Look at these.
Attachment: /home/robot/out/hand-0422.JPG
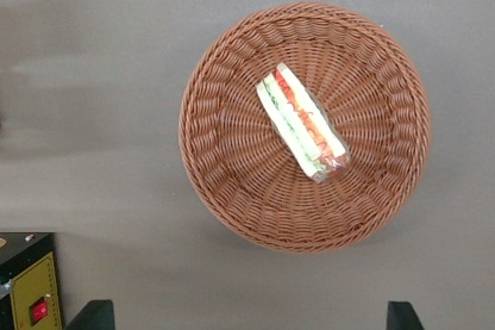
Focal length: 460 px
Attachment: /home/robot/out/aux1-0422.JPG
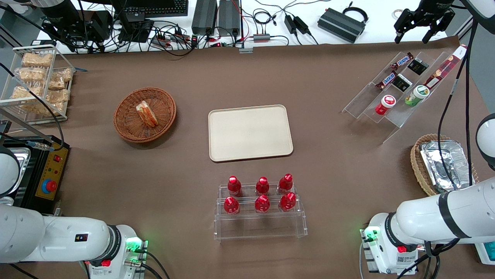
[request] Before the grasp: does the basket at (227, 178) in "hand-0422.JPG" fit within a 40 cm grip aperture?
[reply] Yep.
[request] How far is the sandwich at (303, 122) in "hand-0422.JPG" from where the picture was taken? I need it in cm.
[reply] Its depth is about 49.2 cm.
